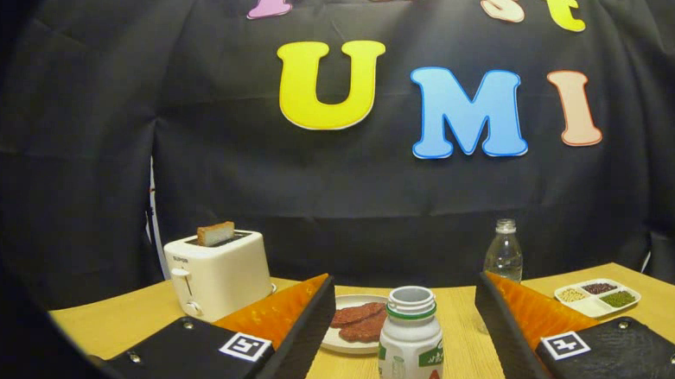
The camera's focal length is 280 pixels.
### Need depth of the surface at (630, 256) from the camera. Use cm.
57.1cm

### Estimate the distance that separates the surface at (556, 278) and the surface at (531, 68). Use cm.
71.8cm

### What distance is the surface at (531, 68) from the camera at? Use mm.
647mm

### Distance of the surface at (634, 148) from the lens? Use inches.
21.5in

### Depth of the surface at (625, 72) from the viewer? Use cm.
52.6cm

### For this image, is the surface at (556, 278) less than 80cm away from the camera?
Yes

